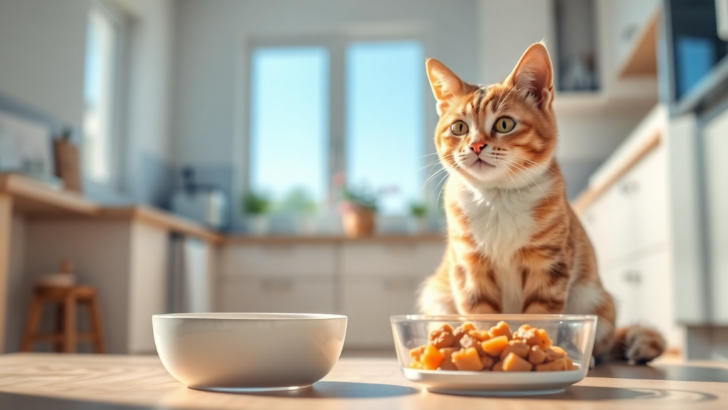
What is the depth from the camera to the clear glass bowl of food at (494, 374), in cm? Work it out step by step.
Edge pixels: (397, 354), (591, 354)
Physical size parallel to the image plane ≈ 16.8 cm
Size in pixels = 591 - 397 = 194 px
Focal length ≈ 680 px
Depth = focal length × physical size / size in pixels = 680 × 16.8 / 194 = 58.9 cm
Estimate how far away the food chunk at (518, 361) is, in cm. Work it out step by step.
Edge pixels: (501, 365), (532, 365)
Physical size parallel to the image plane ≈ 2.5 cm
Size in pixels = 532 - 501 = 31 px
Depth = focal length × physical size / size in pixels = 680 × 2.5 / 31 = 54.8 cm
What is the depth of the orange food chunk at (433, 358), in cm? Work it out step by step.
Edge pixels: (437, 348), (424, 367)
Physical size parallel to the image plane ≈ 2.0 cm
Size in pixels = √((437 - 424)² + (367 - 348)²) = 23 px
Depth = focal length × physical size / size in pixels = 680 × 2.0 / 23 = 59.1 cm
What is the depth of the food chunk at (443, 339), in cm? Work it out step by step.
Edge pixels: (429, 338), (454, 338)
Physical size parallel to the image plane ≈ 2.2 cm
Size in pixels = 454 - 429 = 25 px
Depth = focal length × physical size / size in pixels = 680 × 2.2 / 25 = 59.8 cm
